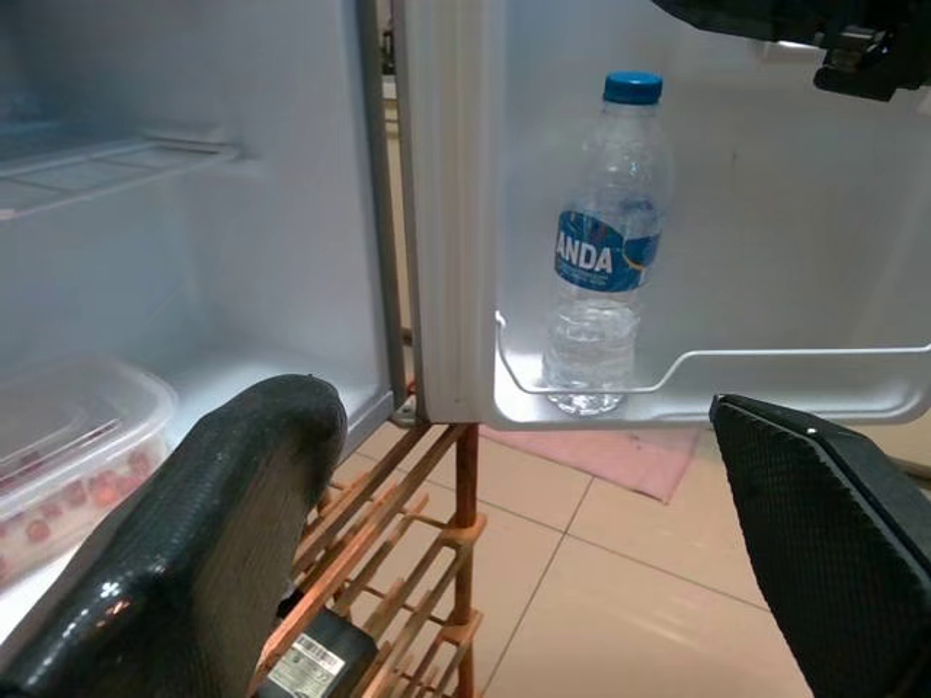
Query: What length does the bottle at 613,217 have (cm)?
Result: Around 21.7 centimeters
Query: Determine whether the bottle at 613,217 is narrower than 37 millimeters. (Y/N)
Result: N
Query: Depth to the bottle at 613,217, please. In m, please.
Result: Around 0.338 meters
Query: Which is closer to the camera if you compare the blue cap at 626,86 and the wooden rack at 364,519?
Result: The blue cap
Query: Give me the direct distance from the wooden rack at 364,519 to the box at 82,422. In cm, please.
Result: Around 19.7 centimeters
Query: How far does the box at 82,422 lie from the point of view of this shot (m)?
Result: Around 0.383 meters
